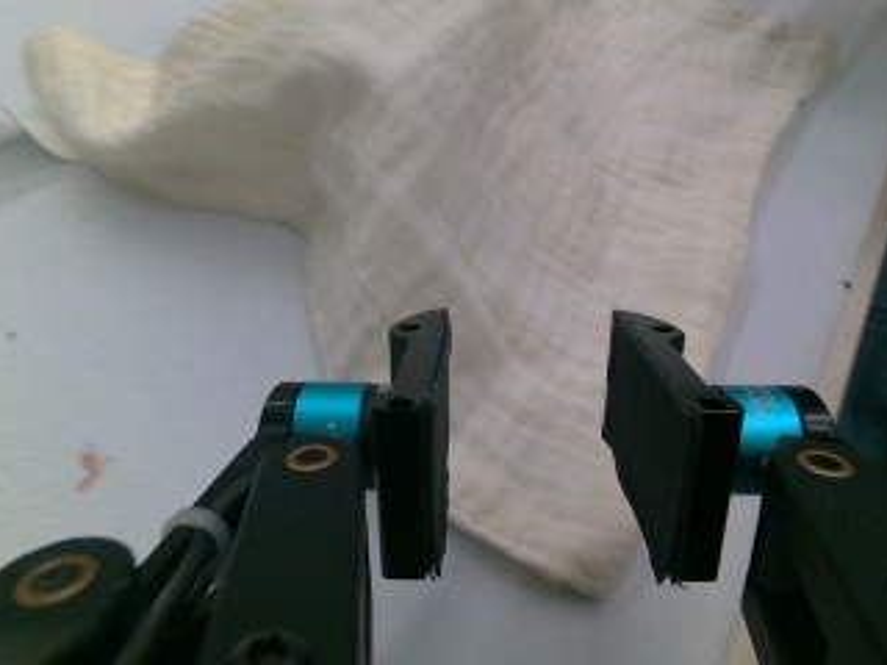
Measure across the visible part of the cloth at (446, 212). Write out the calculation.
Actual size: about 25.9 cm
Endpoints: (29, 43), (719, 323)
Apparent size = sqrt((719 - 29)^2 + (323 - 43)^2) = 745 px
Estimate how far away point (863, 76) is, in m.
0.273
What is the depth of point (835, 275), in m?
0.199
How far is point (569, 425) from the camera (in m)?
0.161
